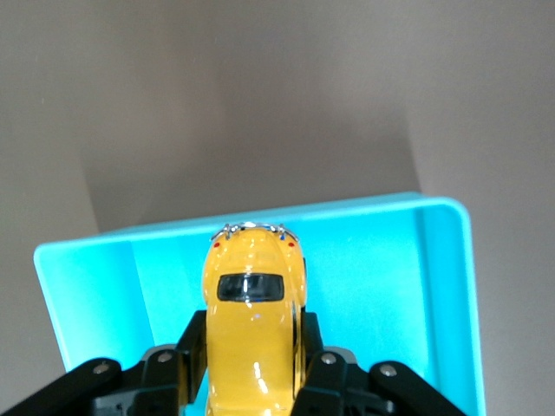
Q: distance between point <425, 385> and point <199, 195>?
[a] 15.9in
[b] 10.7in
[b] 10.7in
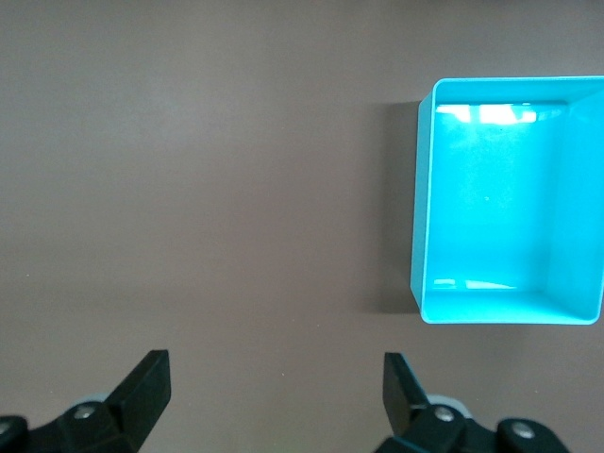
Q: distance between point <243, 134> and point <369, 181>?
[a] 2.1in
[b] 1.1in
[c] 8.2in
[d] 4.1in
[c] 8.2in
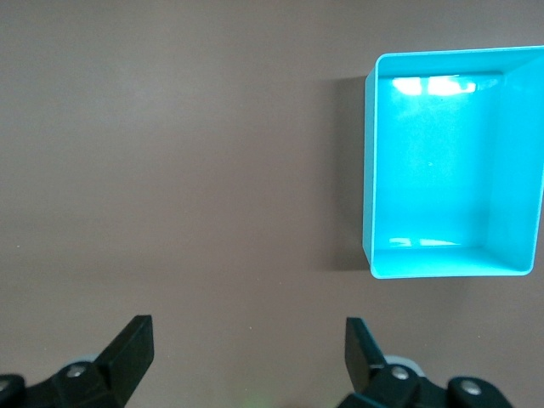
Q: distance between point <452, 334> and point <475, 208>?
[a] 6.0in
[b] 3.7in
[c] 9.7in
[c] 9.7in
